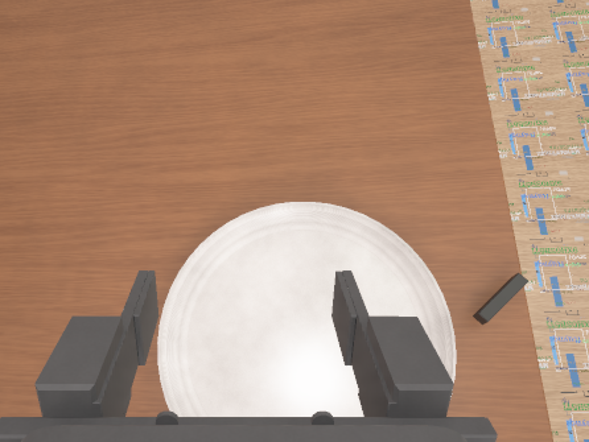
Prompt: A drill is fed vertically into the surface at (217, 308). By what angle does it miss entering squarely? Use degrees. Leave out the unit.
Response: 0

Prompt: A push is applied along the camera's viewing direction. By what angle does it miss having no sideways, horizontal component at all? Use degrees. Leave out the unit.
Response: 20

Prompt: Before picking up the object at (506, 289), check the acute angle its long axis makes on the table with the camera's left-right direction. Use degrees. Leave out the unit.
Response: 43

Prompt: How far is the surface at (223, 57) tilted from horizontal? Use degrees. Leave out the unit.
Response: 0

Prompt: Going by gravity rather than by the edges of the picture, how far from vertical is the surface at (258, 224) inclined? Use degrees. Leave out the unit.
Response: 58

